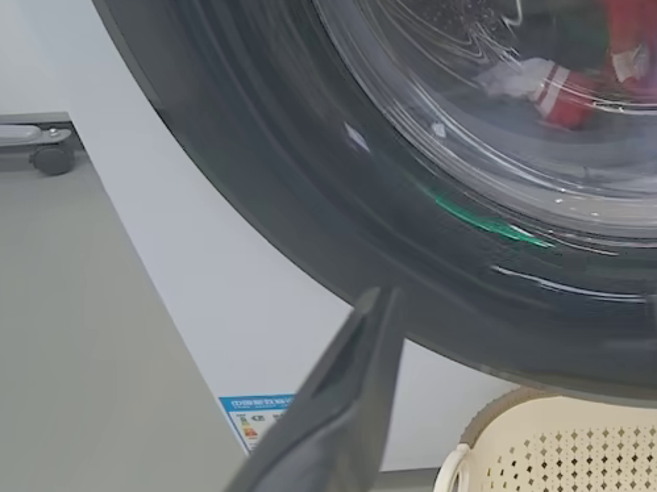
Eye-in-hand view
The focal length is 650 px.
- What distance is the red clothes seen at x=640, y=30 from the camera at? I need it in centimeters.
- Estimated at 33.6 centimeters.
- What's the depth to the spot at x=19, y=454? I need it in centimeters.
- I'd say 66.0 centimeters.
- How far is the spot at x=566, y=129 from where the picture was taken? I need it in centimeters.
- It's about 34.4 centimeters away.
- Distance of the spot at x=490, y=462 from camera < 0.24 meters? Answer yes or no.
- No
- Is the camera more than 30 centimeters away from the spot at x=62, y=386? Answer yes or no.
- Yes
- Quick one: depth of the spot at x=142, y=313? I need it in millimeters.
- Depth: 775 millimeters.
